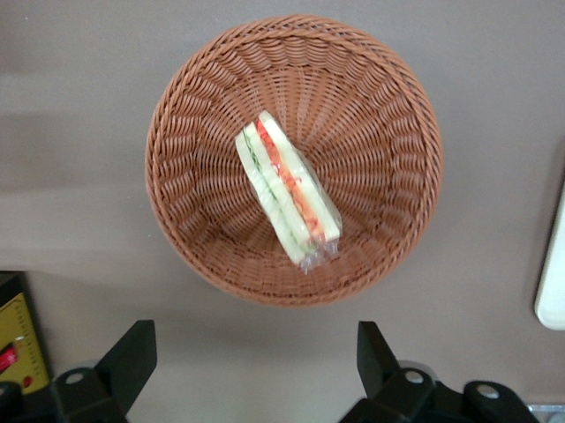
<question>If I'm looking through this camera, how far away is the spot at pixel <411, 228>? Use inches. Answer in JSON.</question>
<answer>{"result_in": 13.8}</answer>
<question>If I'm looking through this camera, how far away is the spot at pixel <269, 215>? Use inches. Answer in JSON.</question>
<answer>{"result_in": 11.9}</answer>
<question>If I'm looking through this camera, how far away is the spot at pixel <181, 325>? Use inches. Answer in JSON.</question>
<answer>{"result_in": 18.4}</answer>
